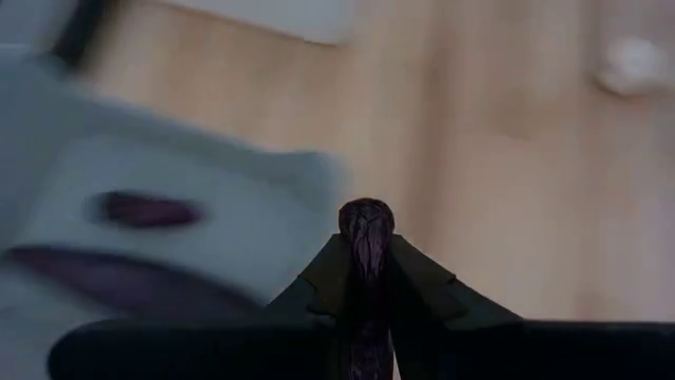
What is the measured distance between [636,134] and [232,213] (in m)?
0.325

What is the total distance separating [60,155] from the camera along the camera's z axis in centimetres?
21.8

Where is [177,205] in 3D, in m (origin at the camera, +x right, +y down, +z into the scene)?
(-0.106, 0.008, 0.221)

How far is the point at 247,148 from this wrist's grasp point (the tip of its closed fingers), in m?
0.112

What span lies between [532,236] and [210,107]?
0.252 meters

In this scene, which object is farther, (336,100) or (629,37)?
(629,37)

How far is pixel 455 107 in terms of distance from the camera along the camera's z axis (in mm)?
267

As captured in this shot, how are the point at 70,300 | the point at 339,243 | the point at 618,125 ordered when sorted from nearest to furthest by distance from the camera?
the point at 339,243
the point at 70,300
the point at 618,125

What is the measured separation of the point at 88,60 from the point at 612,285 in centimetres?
41.4

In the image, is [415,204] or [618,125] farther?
[618,125]

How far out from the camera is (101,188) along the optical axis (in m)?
0.221

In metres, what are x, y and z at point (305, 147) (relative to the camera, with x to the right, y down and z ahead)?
(-0.025, -0.033, 0.247)

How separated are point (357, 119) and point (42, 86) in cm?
18.7

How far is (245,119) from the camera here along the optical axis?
9.74 inches

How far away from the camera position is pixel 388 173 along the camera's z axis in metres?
0.249

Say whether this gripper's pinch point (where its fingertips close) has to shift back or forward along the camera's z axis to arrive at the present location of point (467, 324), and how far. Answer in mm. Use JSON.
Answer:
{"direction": "back", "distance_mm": 54}

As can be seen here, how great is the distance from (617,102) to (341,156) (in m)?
0.240

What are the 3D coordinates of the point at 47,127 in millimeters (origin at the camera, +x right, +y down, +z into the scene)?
(-173, -39, 200)

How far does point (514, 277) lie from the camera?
239 millimetres

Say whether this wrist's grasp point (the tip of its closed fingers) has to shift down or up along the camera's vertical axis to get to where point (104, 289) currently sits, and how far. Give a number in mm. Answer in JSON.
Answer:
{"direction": "down", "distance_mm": 32}

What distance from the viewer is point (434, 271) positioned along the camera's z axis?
0.079m

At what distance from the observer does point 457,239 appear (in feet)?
0.792

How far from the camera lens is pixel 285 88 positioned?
0.257 meters

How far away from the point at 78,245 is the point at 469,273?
0.256 m

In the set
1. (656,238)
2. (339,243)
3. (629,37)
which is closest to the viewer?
(339,243)

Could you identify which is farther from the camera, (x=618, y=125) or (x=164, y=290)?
(x=618, y=125)

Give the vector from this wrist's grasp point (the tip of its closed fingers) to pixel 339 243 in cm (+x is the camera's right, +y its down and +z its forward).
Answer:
(-1.0, -0.5, -1.2)
